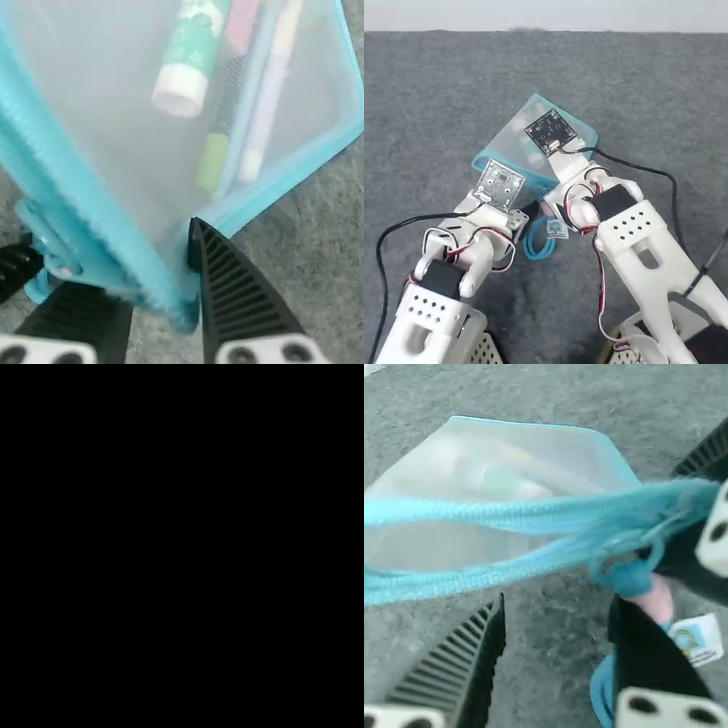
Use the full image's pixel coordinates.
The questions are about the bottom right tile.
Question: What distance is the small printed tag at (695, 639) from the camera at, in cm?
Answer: 18.0 centimeters

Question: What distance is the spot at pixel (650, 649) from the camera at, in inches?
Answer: 3.7 inches

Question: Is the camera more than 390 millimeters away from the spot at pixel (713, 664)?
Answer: No

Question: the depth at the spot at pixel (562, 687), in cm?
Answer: 18.0 centimeters

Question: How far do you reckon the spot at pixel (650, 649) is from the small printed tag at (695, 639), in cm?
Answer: 10.0 centimeters

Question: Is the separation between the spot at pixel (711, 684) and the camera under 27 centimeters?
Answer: Yes

